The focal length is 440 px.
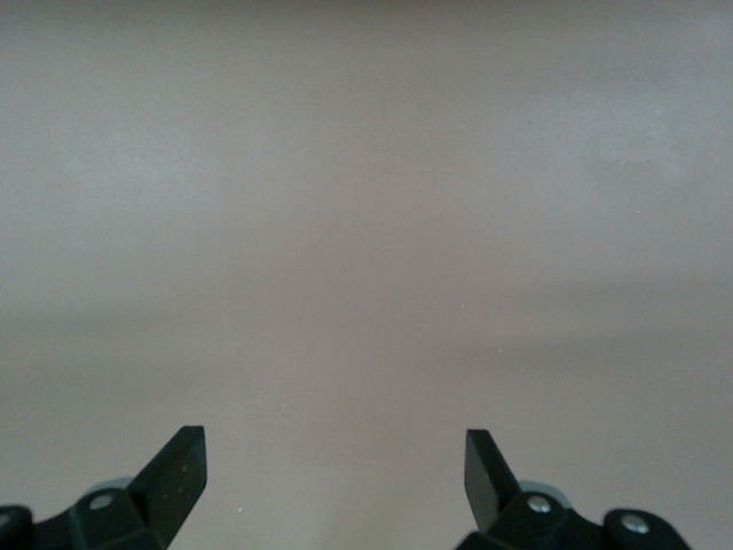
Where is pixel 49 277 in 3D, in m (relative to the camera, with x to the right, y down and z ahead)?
(-0.418, 0.001, 0.574)

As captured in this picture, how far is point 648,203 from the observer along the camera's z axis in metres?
0.551

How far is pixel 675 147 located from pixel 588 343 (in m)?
0.265

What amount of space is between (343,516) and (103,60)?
0.671 metres

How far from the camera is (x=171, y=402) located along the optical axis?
0.600m

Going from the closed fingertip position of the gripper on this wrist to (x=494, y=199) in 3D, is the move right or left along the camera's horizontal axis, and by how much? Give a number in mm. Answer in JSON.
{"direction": "right", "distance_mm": 167}

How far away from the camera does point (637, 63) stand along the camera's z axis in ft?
1.726

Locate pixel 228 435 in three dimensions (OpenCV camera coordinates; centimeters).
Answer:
(-19.4, 21.9, 60.6)

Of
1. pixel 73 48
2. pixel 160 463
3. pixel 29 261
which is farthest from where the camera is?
pixel 29 261

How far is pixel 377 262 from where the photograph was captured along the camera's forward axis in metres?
0.567

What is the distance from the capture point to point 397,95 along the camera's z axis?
53.5 centimetres

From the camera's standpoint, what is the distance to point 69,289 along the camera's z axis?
57.6cm

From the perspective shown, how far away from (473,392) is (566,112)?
0.373 m

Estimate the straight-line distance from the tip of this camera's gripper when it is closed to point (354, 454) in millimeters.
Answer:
481

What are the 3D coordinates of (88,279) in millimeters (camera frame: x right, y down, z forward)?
(-367, 3, 574)

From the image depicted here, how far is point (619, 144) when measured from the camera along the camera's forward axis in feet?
1.775

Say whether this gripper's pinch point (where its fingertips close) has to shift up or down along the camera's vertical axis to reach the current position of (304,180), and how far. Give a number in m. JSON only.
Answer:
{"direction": "up", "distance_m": 0.179}

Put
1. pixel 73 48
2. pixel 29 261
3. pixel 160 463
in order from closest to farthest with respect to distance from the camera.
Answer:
pixel 160 463 < pixel 73 48 < pixel 29 261

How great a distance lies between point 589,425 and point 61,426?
2.376 ft

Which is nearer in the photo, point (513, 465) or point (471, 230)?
point (471, 230)

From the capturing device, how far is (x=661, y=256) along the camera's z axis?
561 mm

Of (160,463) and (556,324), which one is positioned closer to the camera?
(160,463)

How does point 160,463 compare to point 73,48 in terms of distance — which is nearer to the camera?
point 160,463

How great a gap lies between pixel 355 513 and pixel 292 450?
5.08 inches

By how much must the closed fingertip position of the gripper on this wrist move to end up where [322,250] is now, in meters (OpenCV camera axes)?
(-0.049, -0.093, 0.401)

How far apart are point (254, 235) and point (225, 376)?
0.195 m

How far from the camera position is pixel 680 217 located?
553 mm
